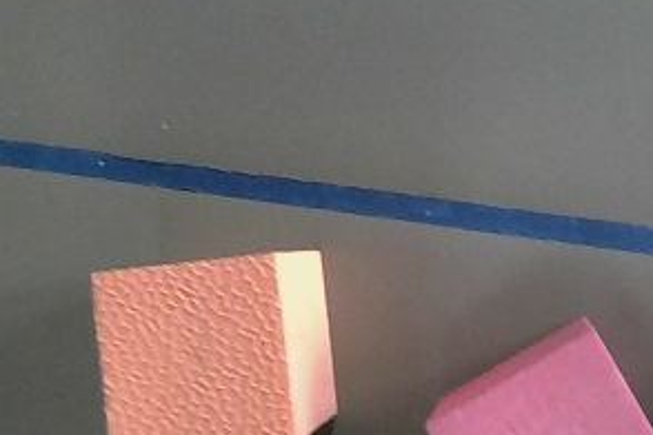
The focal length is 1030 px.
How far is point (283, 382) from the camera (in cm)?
31.3
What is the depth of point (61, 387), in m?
0.382
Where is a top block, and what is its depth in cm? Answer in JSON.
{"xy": [214, 347], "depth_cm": 31.5}
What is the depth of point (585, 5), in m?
0.359
